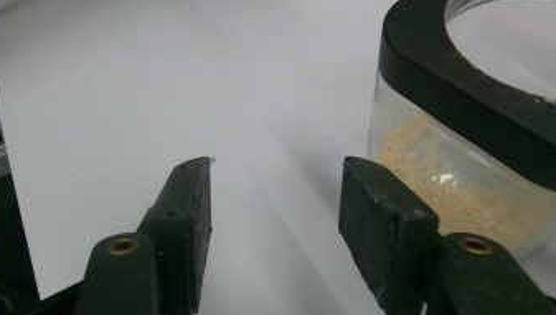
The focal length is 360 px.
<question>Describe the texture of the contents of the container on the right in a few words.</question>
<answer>Fine, grainy and beige</answer>
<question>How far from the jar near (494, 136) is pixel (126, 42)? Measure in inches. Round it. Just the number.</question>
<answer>10</answer>
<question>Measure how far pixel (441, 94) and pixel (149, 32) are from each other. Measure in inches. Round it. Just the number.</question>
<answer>9</answer>
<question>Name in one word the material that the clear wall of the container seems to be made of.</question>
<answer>Plastic</answer>
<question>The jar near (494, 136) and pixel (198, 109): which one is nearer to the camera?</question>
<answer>jar near (494, 136)</answer>
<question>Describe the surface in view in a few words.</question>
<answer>A plain white surface</answer>
